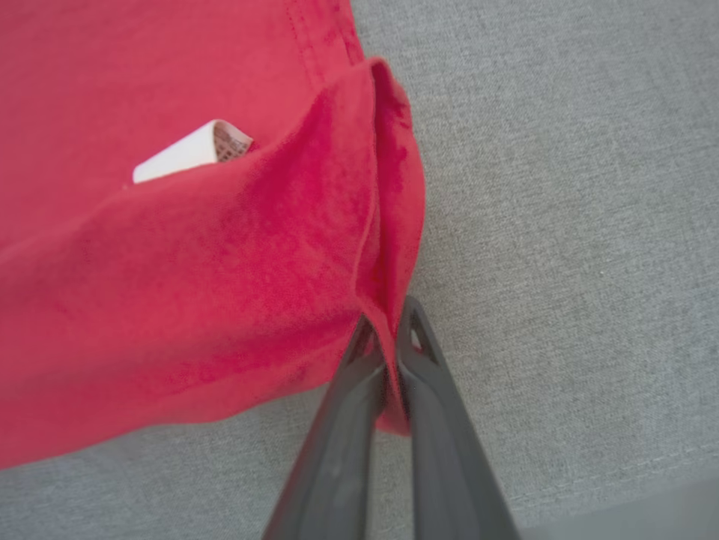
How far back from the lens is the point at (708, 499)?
0.109 metres

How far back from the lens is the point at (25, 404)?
0.145 metres

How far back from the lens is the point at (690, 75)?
0.133 metres

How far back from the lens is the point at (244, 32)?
0.159 metres

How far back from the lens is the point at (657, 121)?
0.130 metres

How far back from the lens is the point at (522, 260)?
0.128 metres

